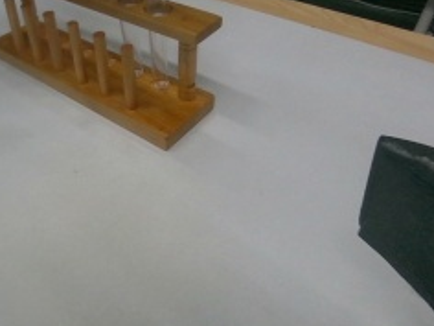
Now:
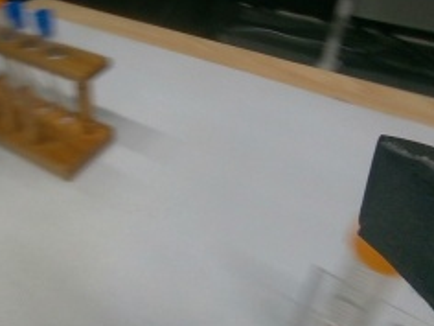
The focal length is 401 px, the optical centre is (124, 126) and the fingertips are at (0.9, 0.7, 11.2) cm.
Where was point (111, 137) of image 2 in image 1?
[212, 104]
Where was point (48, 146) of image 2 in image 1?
[144, 111]
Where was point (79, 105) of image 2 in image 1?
[180, 68]
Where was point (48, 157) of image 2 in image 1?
[145, 123]
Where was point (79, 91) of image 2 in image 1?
[182, 52]
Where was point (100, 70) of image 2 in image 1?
[209, 30]
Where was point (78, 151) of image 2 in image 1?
[176, 119]
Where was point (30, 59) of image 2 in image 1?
[131, 16]
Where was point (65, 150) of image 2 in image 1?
[162, 116]
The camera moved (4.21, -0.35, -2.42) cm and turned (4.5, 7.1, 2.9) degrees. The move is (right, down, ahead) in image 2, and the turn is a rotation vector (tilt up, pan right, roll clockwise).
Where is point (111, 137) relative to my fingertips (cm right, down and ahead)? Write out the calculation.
In image 1: (212, 104)
Lens distortion: small
Without the rotation = (212, 104) rotated by (-4.5, -7.1, -2.9) degrees = (161, 133)
Shift in x = 161 − 111 = 50 px
Pixels from centre = 161 − 124 = 37 px
Depth = (focal length × move right − pixels from centre × move ahead) / shift = (401 × 4.21 − 37 × (-2.42)) / 50 = (1688.21 − (-89.54)) / 50 = 1777.75 / 50 = 35.6 cm
Right of the camera = (x − centre x) × depth / focal length = (111 − 124) × 35.6 / 401 = -1.2 cm
Down from the camera = (y − centre y) × depth / focal length = (137 − 126) × 35.6 / 401 = 1.0 cm
Offset = (right, down, depth) − fingertips = (-1.2, 1.0, 35.6) − (0.9, 0.7, 11.2) = (-2.1, 0.3, 24.4) cm
Between the fingers? no
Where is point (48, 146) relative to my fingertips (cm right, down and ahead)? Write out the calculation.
In image 1: (144, 111)
Lens distortion: small
Without the rotation = (144, 111) rotated by (-4.5, -7.1, -2.9) degrees = (94, 143)
Shift in x = 94 − 48 = 46 px
Pixels from centre = 94 − 124 = -30 px
Depth = (focal length × move right − pixels from centre × move ahead) / shift = (401 × 4.21 − (-30) × (-2.42)) / 46 = (1688.21 − 72.6) / 46 = 1615.61 / 46 = 35.1 cm
Right of the camera = (x − centre x) × depth / focal length = (48 − 124) × 35.1 / 401 = -6.7 cm
Down from the camera = (y − centre y) × depth / focal length = (146 − 126) × 35.1 / 401 = 1.8 cm
Offset = (right, down, depth) − fingertips = (-6.7, 1.8, 35.1) − (0.9, 0.7, 11.2) = (-7.6, 1.1, 23.9) cm
Between the fingers? no
